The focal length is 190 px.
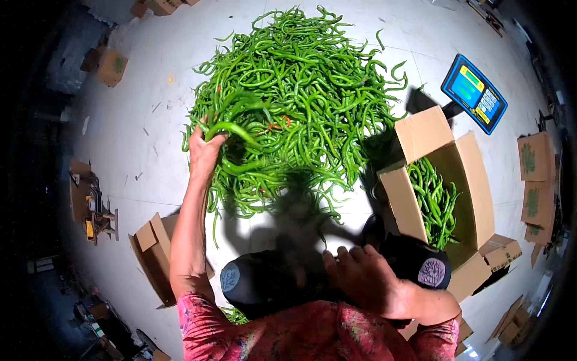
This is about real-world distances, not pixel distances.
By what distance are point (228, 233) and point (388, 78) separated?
1018 millimetres

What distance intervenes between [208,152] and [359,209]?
23.50 inches

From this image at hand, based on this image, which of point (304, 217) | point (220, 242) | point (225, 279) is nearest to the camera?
point (225, 279)

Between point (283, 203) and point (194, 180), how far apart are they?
0.415 m

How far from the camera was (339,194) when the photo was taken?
2.327ft

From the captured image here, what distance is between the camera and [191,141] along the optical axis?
32.8 centimetres

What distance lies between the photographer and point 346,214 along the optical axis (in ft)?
2.295

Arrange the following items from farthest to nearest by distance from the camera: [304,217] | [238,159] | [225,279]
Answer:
[304,217]
[238,159]
[225,279]

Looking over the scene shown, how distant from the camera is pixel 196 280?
0.943ft

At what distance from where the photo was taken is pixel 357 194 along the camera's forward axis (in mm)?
709

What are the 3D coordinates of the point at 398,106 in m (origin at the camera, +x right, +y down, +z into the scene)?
(0.455, -0.331, 0.669)

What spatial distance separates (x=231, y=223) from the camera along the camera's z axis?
0.765 metres

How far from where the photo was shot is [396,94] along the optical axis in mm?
674

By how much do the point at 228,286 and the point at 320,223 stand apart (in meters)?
0.461

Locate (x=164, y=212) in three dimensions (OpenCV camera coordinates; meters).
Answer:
(-0.742, 0.174, 0.860)

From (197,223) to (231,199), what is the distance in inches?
14.90

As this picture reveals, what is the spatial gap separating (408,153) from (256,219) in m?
0.616

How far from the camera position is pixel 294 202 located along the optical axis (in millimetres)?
686

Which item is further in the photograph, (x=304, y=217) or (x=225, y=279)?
(x=304, y=217)

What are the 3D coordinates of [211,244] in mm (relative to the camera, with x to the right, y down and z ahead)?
(-380, 287, 761)

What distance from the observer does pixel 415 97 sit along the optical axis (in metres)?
0.673

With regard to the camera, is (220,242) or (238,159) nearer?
(238,159)
